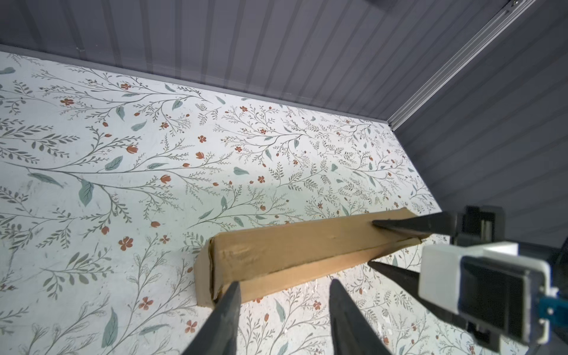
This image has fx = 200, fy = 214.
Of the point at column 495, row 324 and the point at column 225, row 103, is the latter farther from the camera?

Yes

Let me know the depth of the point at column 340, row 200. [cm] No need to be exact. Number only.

48

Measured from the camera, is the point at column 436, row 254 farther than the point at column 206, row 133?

No

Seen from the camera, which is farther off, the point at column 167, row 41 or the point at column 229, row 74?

point at column 229, row 74

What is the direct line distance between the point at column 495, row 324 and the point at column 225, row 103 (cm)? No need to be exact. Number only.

52

